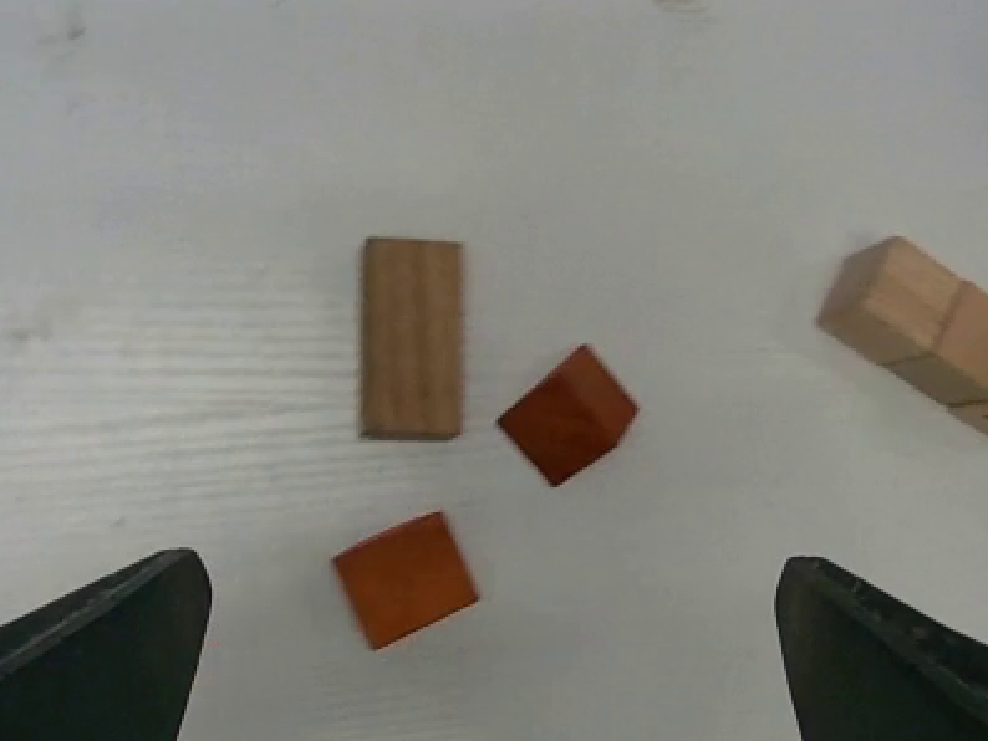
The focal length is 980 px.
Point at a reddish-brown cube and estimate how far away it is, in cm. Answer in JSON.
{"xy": [568, 416], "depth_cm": 30.2}
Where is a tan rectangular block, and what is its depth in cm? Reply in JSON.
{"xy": [414, 339], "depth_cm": 29.1}
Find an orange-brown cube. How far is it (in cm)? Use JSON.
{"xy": [404, 578], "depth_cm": 28.4}
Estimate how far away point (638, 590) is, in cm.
32.1
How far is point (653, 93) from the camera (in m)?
0.33
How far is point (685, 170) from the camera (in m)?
0.33
